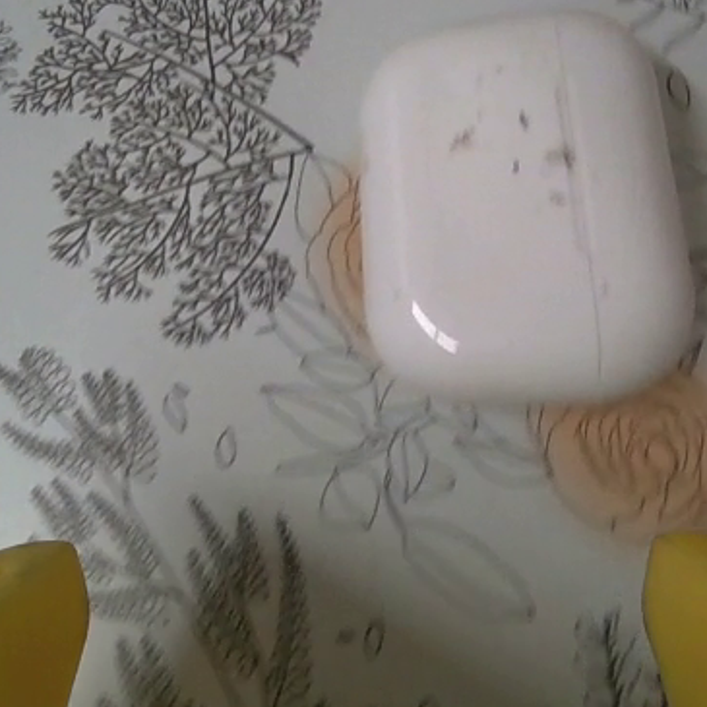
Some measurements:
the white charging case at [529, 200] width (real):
4.3 cm
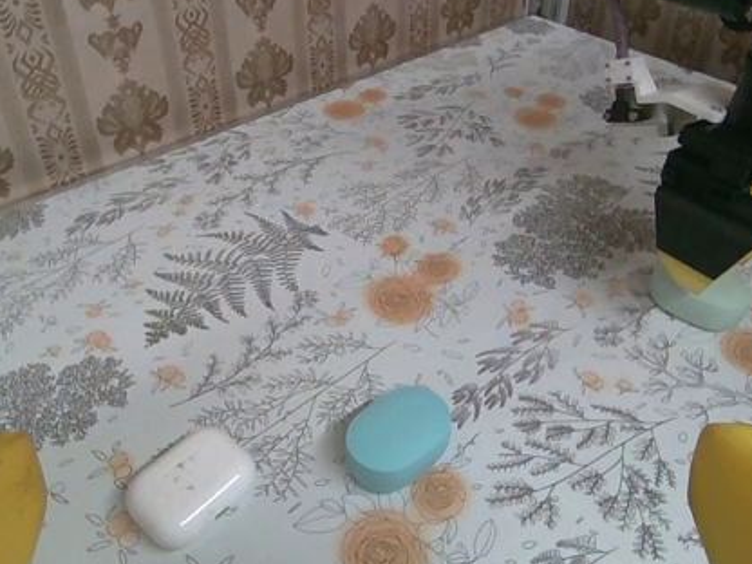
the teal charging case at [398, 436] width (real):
6.1 cm
